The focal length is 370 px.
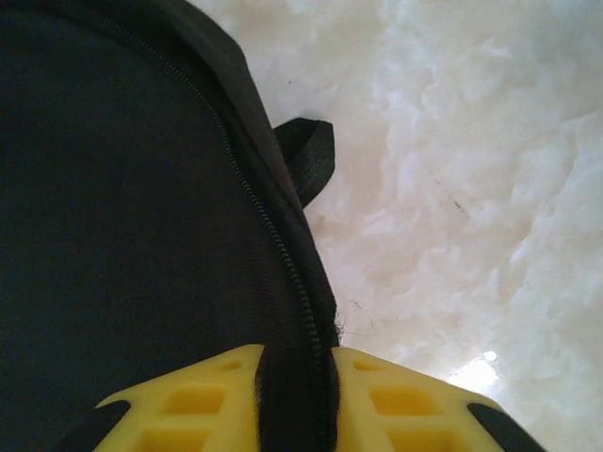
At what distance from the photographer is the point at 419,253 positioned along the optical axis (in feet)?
0.701

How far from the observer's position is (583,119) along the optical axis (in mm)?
212

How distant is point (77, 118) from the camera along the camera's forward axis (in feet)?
0.635

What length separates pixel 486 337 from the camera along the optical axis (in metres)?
0.212

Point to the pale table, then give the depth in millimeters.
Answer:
(453, 187), 214 millimeters

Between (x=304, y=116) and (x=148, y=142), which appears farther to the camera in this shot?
(x=304, y=116)

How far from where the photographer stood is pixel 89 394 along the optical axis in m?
0.188

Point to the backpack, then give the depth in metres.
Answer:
(122, 207), 0.191 metres

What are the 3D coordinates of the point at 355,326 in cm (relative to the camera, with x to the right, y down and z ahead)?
(3.5, 5.6, 21.4)

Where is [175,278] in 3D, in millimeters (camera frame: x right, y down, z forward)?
(-59, 24, 182)

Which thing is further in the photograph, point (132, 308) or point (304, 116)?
point (304, 116)

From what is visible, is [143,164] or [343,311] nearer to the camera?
[143,164]

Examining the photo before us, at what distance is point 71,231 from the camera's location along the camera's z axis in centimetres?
19.6

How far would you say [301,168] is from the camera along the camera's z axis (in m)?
0.200

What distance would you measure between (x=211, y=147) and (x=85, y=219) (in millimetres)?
83

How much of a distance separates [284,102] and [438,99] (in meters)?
0.090

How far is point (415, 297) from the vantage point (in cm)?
21.3

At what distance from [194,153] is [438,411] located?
0.152 metres

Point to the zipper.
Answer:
[284,254]

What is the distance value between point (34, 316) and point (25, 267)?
0.088 ft
